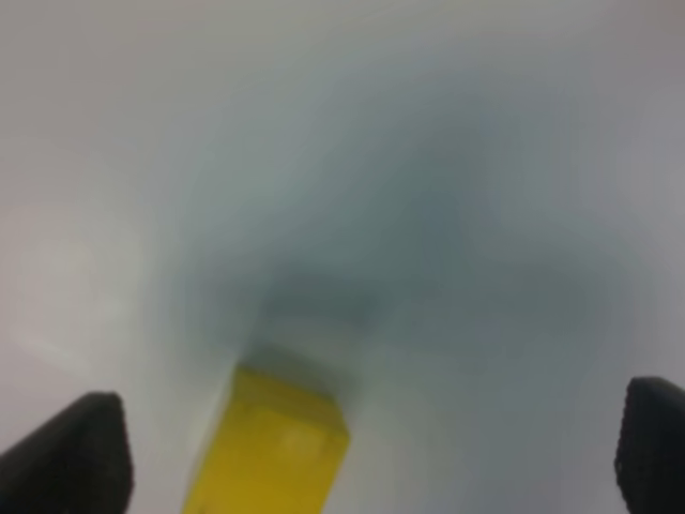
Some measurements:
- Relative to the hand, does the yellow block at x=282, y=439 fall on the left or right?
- left
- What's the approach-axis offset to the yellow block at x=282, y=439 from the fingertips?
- 2.3 inches
